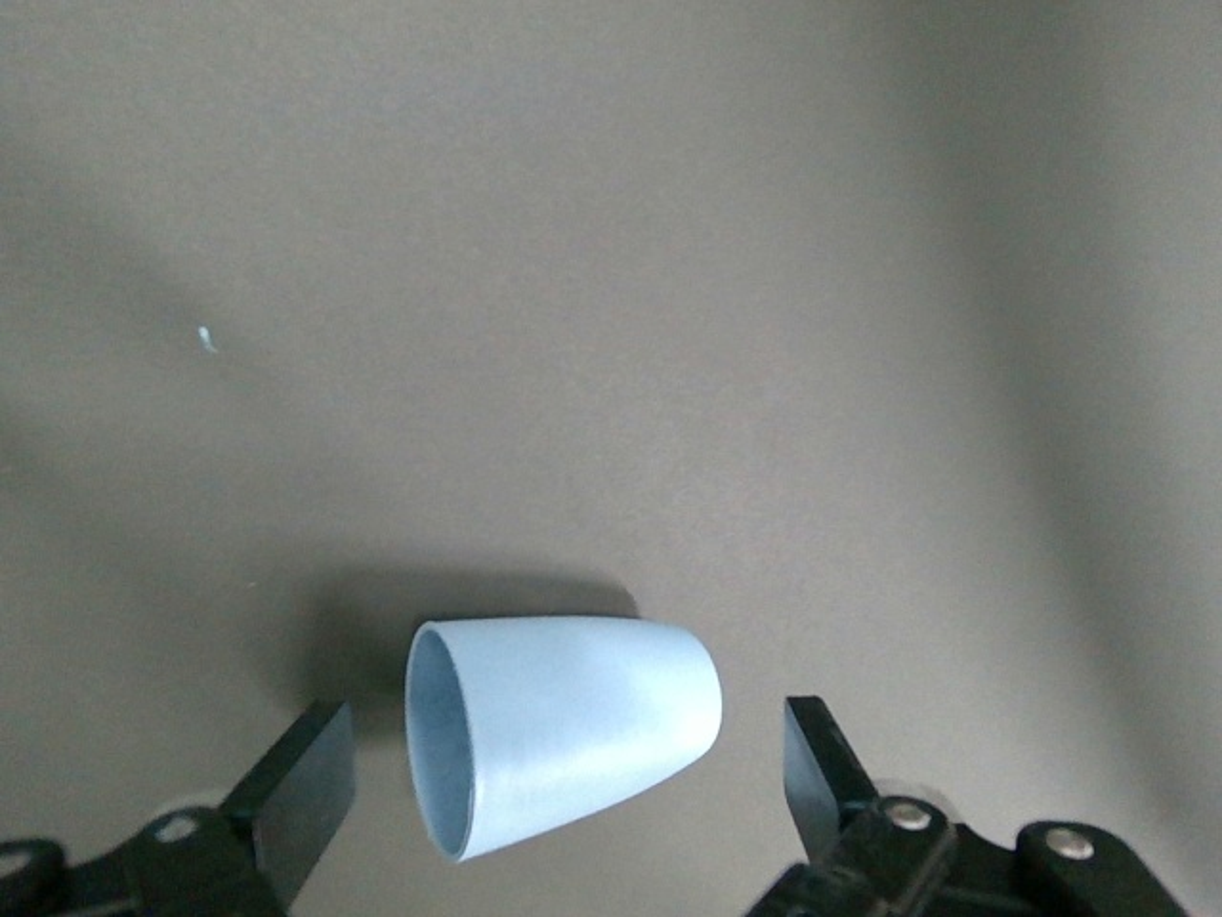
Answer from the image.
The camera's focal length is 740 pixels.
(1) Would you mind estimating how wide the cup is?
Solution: The cup: about 2.7 in.
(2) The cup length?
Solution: 4.7 in, roughly.
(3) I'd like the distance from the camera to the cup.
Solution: Roughly 9.5 in from the viewpoint.
